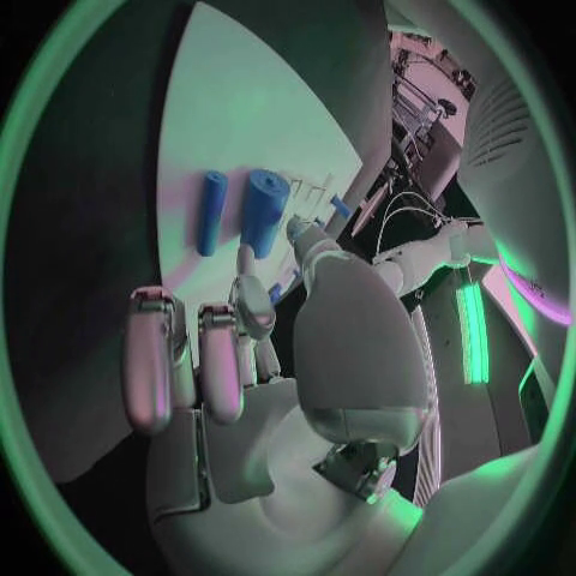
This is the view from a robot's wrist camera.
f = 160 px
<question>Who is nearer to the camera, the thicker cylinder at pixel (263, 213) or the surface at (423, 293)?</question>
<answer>Looks like the thicker cylinder at pixel (263, 213).</answer>
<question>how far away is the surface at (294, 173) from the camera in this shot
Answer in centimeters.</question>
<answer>I'd estimate 15.4 cm.</answer>
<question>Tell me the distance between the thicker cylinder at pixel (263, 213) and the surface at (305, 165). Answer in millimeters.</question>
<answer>The distance is about 86 mm.</answer>
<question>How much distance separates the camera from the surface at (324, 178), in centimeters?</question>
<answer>That's 20.9 cm.</answer>
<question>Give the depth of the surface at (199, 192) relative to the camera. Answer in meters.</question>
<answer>Estimated at 0.090 m.</answer>
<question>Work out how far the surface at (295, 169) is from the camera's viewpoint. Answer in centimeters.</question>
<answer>Approximately 15.1 cm.</answer>
